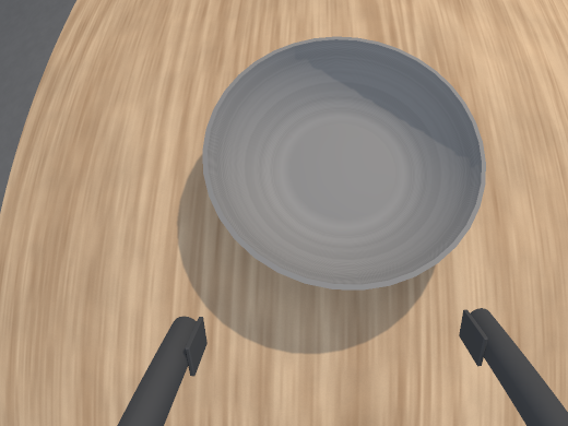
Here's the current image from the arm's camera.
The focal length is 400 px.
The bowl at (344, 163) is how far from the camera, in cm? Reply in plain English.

Seen from the camera, the bowl at (344, 163) lies at a depth of 27.2 cm.

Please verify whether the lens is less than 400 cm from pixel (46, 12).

Yes

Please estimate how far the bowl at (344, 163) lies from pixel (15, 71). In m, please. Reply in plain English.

As the crow flies, the bowl at (344, 163) to pixel (15, 71) is 1.870 m.

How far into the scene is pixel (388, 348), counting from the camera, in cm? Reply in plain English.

Pixel (388, 348) is at a depth of 23.3 cm.

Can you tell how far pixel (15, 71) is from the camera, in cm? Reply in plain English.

Seen from the camera, pixel (15, 71) lies at a depth of 148.1 cm.

